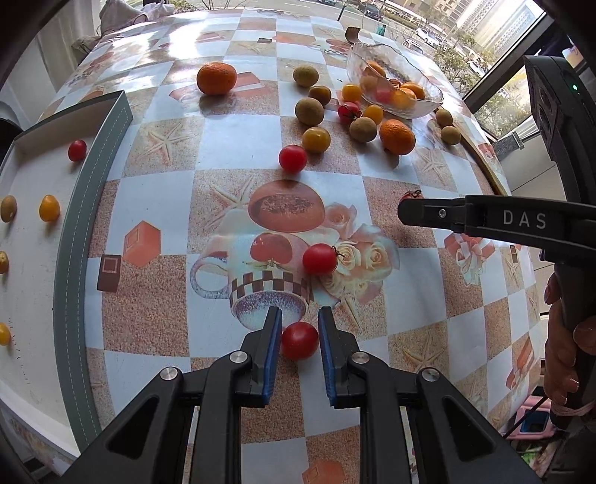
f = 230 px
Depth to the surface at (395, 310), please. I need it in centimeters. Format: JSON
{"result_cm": 15.5}
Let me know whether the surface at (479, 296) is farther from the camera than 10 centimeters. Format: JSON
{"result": true}
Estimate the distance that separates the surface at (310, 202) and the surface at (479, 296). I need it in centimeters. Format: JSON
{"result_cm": 19.7}
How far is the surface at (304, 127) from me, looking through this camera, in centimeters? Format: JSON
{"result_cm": 18.3}
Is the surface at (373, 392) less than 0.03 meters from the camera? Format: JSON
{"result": false}
